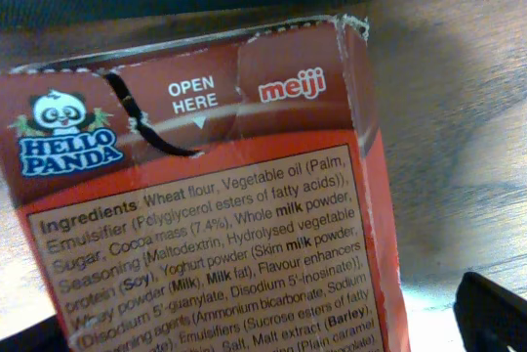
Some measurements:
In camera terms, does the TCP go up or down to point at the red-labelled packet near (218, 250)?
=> up
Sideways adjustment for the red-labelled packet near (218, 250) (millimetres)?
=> left 15 millimeters
